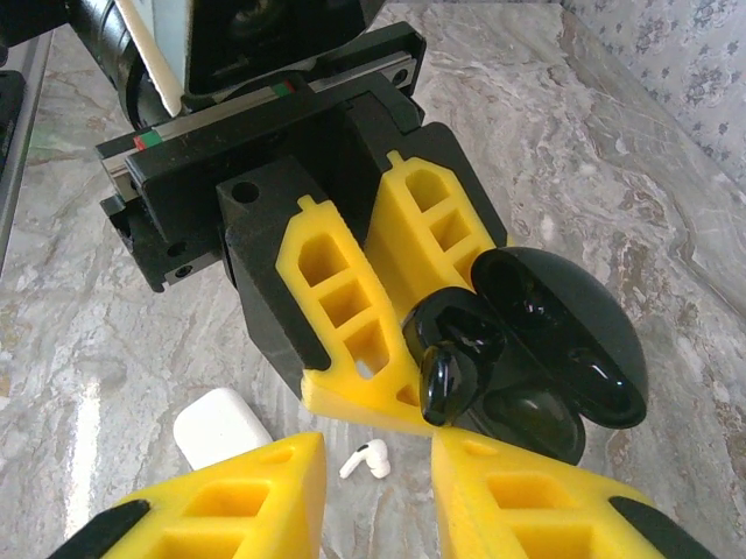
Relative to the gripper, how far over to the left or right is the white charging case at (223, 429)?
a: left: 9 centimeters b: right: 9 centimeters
a
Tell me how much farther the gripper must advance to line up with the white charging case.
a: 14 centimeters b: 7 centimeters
a
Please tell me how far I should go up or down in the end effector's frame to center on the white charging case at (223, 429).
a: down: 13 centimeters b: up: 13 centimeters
a
